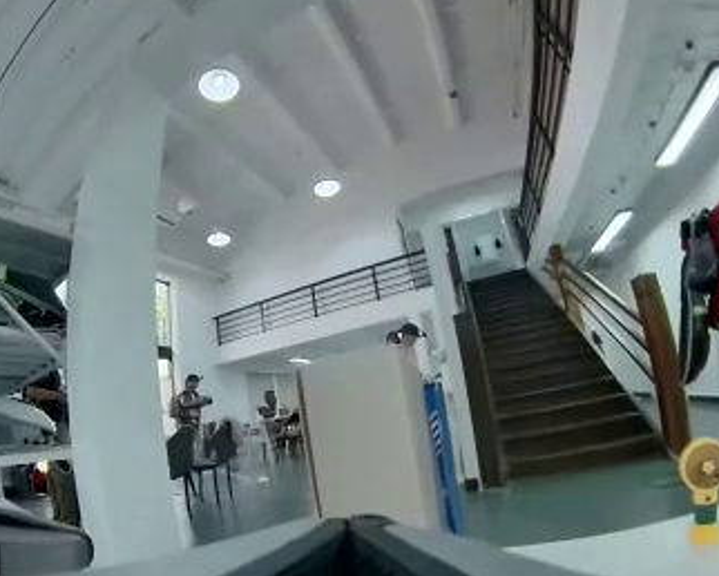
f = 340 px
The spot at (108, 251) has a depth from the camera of 1.047 m.
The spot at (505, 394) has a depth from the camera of 2.999 m.
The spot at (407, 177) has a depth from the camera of 7.574 m.
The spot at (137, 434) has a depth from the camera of 0.919 m.
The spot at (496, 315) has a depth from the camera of 4.692 m.
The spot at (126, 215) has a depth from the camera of 1.152 m.
